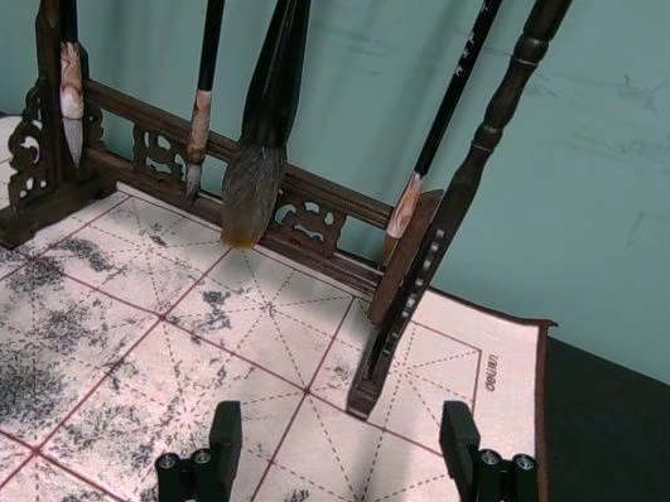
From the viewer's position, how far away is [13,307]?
0.282 m

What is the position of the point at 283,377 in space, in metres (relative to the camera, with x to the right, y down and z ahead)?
(-0.031, 0.076, 0.294)

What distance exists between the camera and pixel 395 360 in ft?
1.085

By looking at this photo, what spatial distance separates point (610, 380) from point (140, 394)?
0.328 meters

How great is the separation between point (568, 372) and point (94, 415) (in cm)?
31.6

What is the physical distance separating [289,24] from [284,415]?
19.9 centimetres

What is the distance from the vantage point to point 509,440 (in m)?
0.302

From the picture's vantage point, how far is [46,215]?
13.13 inches

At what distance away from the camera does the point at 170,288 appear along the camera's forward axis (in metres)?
0.326

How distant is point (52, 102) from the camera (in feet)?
0.976

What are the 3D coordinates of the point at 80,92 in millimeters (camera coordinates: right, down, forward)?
(-148, -92, 283)

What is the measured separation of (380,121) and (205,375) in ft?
0.702

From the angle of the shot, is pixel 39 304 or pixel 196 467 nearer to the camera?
pixel 196 467

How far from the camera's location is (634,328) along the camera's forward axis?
39.1cm

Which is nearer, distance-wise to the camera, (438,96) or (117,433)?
(117,433)

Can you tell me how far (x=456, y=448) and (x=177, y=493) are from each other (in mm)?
78

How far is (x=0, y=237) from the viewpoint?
0.313 metres

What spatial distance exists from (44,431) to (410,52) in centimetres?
30.9

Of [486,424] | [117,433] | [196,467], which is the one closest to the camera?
[196,467]

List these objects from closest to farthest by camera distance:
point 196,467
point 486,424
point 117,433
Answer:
point 196,467
point 117,433
point 486,424

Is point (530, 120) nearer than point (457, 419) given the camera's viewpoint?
No

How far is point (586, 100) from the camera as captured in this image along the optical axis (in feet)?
1.055

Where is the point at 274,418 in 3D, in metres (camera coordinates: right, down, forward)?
(-0.033, 0.092, 0.271)
